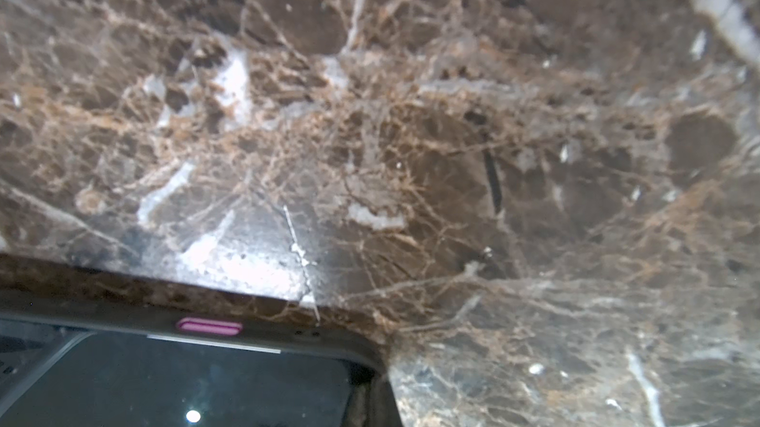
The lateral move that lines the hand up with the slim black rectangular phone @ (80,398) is 3.7 in left.
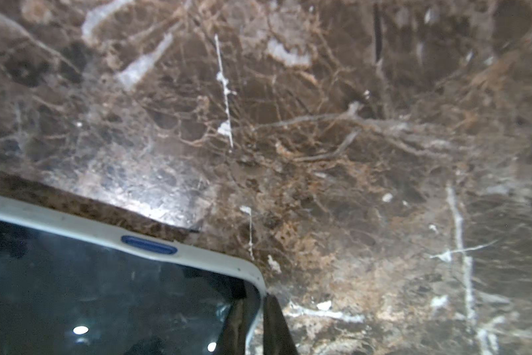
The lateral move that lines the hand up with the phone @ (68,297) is 2.9 in left.
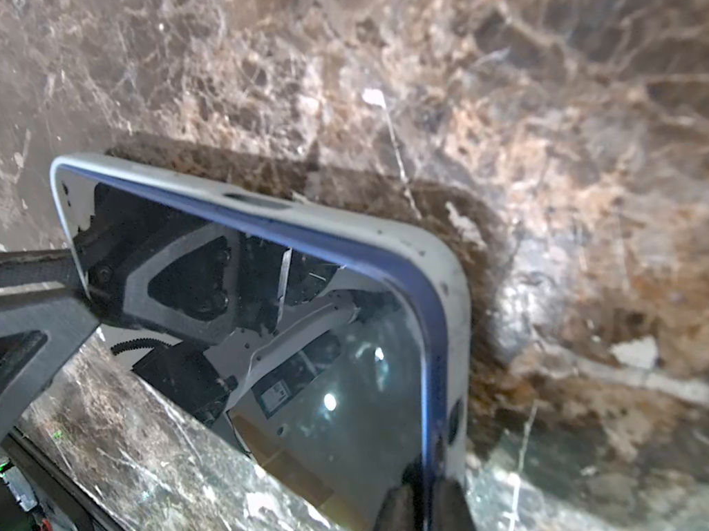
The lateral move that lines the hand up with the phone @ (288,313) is 1.2 in left.
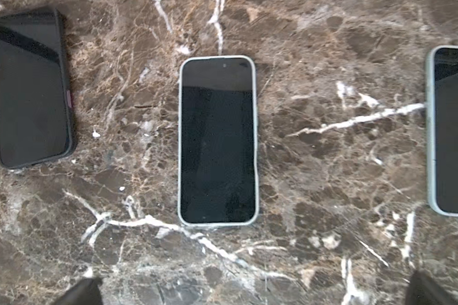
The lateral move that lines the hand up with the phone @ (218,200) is 1.2 in left.
